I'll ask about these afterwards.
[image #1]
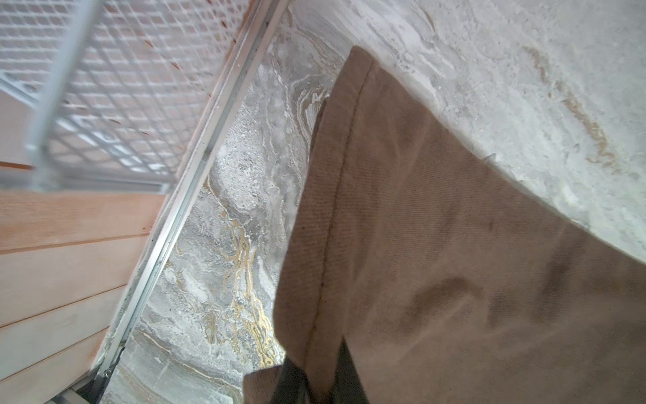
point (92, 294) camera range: 0.259 m.
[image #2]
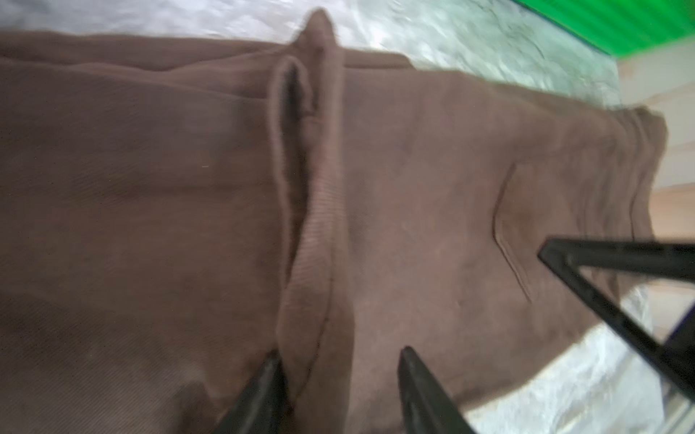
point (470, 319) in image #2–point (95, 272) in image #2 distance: 0.222 m.
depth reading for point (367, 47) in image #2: 0.176 m.
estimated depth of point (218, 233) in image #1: 0.233 m.
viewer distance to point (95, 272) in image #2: 0.101 m.
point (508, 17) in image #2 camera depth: 0.237 m.
